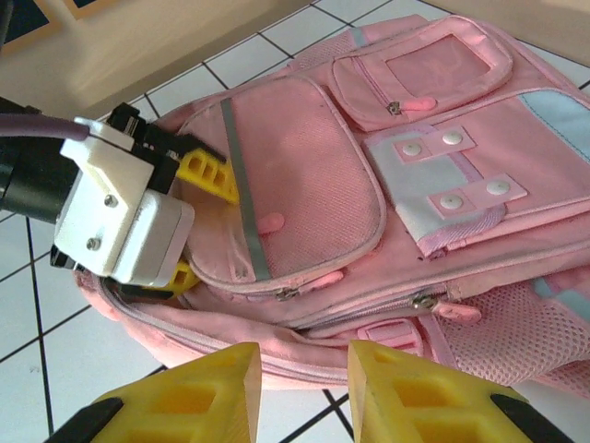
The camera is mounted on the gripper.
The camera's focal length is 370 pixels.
left or right to line up w/ the bag @ (410,161)? right
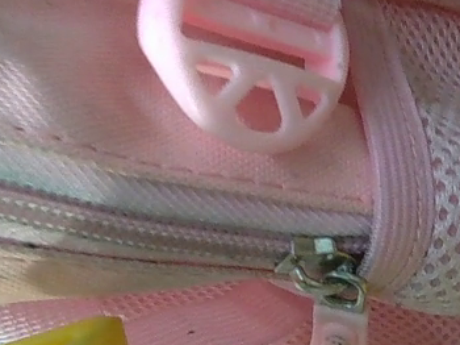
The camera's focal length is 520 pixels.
left or right to line up w/ the pink strap buckle @ (228,15)? left
